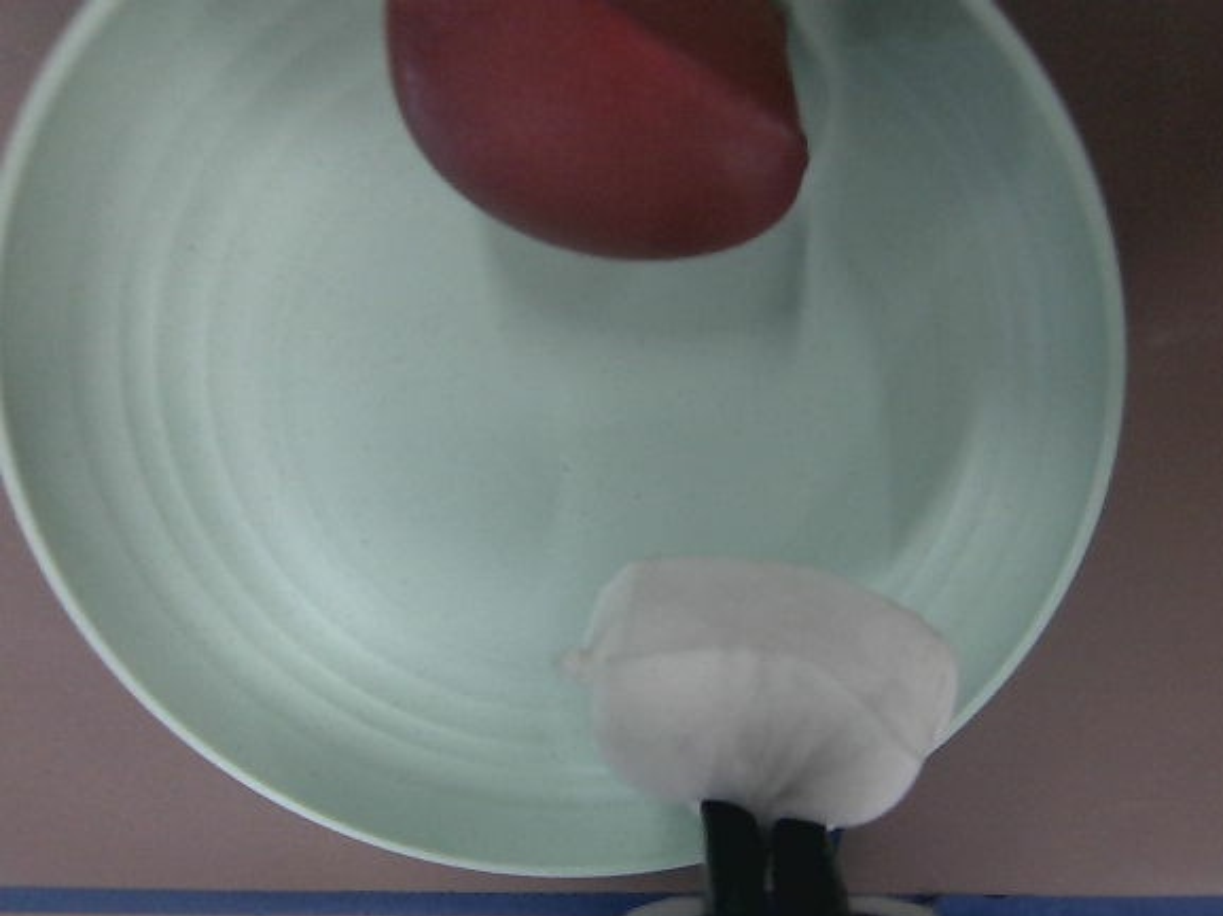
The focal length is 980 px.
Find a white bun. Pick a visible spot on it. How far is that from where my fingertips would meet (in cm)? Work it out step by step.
Where the fingertips would meet: at (760, 865), depth ~ 16.0 cm
White bun: at (764, 713), depth ~ 15.5 cm
Ahead = object depth - fingertip depth = 15.5 - 16.0 = -0.5 cm
Right of the fingertips ~ 0.0 cm
Down from the fingertips ~ -2.6 cm
Total distance = sqrt(ahead**2 + right**2 + down**2) = sqrt((-0.5)**2 + 0.0**2 + (-2.6)**2) = 2.6 cm
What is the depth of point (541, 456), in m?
0.201
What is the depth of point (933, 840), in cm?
26.3
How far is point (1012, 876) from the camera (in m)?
0.271
